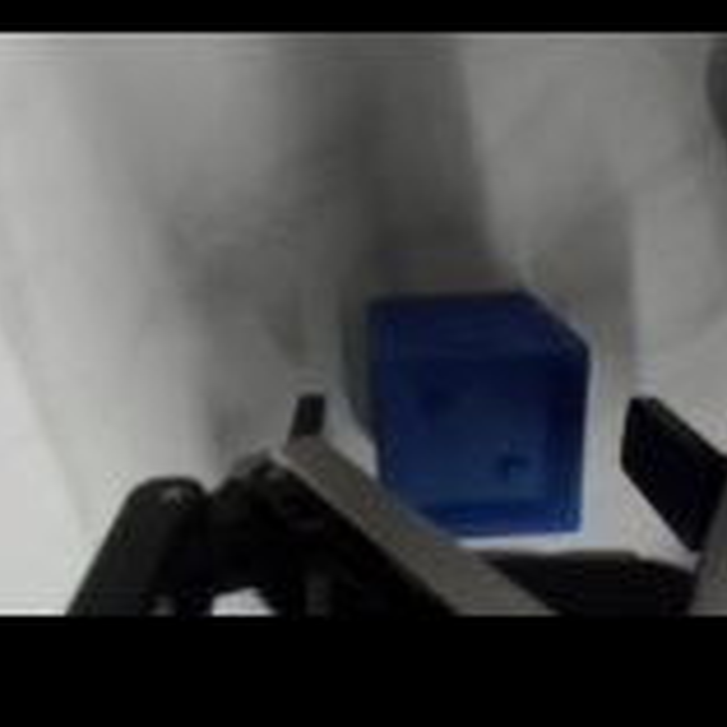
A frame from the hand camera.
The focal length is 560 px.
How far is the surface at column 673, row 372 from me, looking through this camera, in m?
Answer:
0.198 m
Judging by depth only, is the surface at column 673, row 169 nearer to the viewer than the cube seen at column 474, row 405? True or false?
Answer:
false
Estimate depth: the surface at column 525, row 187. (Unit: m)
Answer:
0.176 m
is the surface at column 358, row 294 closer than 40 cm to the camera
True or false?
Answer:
true
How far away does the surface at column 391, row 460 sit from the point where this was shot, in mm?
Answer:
153 mm
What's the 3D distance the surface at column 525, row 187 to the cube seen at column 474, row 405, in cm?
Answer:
7.6 cm
